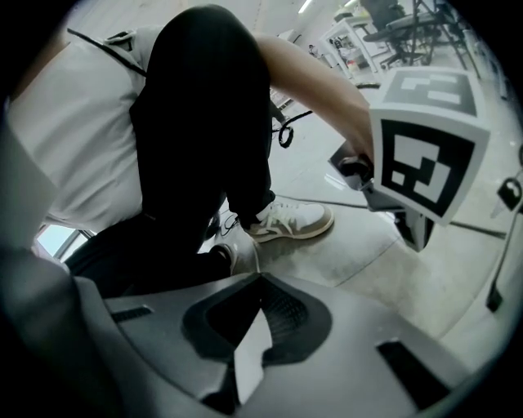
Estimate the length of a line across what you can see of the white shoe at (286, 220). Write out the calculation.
Real size ≈ 18.9 cm
Endpoints: (260, 222), (333, 217)
Size in pixels = √((333 - 260)² + (222 - 217)²) = 73 px
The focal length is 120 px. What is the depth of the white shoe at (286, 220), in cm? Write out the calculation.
Distance from the camera = focal length · real size / size in pixels = 120 · 18.9 / 73 = 31.1 cm
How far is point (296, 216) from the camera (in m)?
0.299
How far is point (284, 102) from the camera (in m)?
3.018
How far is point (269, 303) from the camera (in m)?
0.092
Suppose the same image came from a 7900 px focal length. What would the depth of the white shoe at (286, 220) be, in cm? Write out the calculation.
Distance from the camera = focal length · real size / size in pixels = 7900 · 18.9 / 73 = 2045.3 cm
